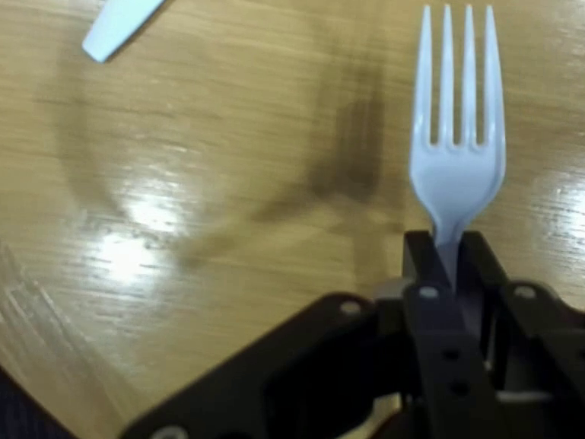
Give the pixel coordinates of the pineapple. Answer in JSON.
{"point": null}

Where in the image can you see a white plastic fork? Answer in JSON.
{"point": [459, 169]}

